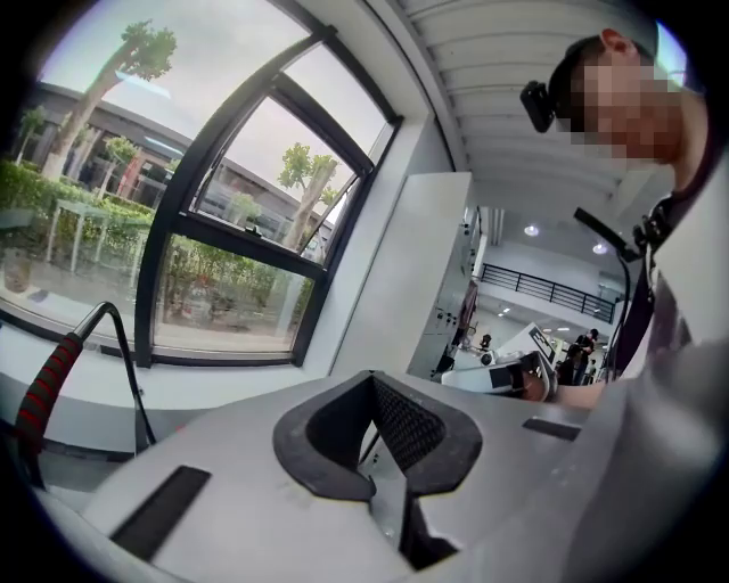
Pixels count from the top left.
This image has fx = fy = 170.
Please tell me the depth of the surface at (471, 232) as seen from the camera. approximately 84.4 cm
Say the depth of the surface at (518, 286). approximately 478.2 cm
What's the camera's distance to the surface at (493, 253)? approximately 529.3 cm
